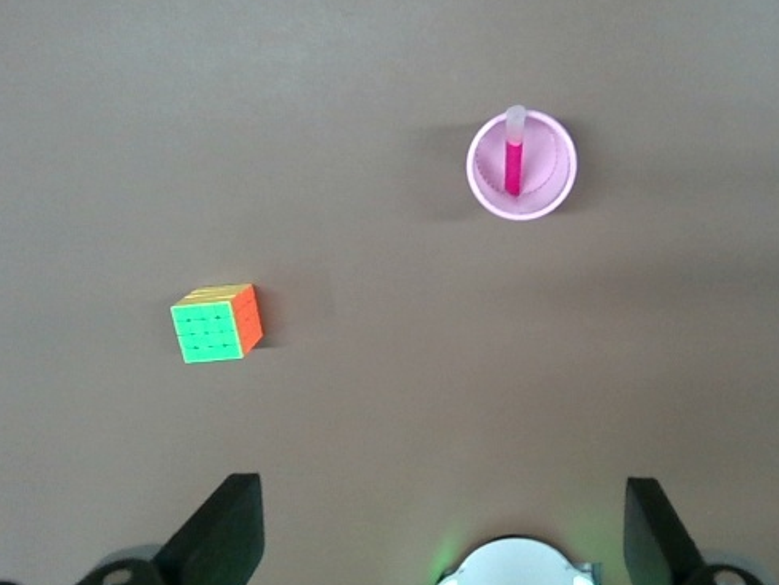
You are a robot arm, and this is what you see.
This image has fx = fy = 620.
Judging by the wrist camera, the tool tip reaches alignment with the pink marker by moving up.
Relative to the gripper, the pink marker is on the right.
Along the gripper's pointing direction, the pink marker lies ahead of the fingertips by 33.6 cm.
